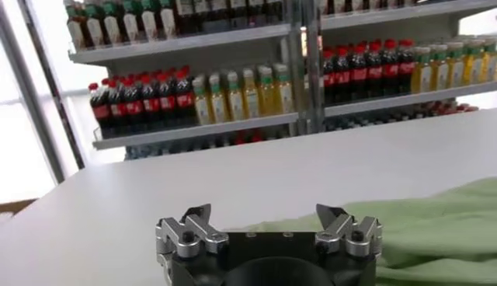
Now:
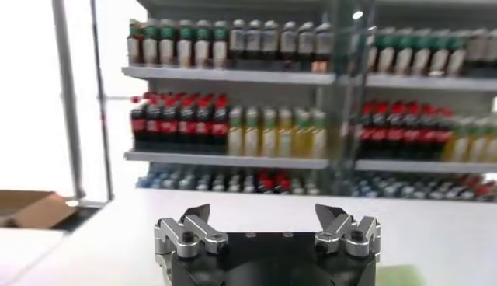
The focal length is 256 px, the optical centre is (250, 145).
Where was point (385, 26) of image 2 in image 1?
out of view
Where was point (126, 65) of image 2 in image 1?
[74, 52]
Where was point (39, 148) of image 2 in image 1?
[16, 158]
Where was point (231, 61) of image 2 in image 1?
[182, 28]
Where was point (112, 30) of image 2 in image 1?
[59, 20]
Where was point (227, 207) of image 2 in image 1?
[184, 164]
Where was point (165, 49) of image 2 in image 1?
[111, 27]
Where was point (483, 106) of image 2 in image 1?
[449, 31]
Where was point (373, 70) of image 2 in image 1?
[328, 12]
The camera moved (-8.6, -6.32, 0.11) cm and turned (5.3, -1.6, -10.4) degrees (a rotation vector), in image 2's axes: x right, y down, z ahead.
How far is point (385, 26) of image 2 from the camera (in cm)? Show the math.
Same point in image 1: out of view, so can't triangulate
Depth by eye ≈ 129.8 cm
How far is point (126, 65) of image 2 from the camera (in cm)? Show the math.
Same point in image 1: (74, 52)
Lens distortion: small
Corrected for the turn = (74, 52) rotated by (-5.3, 1.6, 10.4) degrees = (106, 52)
Shift in x = 106 − 126 = -20 px
Pixels from centre = 106 − 250 = -144 px
Depth = (focal length × move right − pixels from centre × move ahead) ÷ shift = (256 × (-8.6) − (-144) × 0.11) ÷ (-20) = (-2201.6 − (-15.84)) ÷ (-20) = -2185.76 ÷ (-20) = 109.3 cm
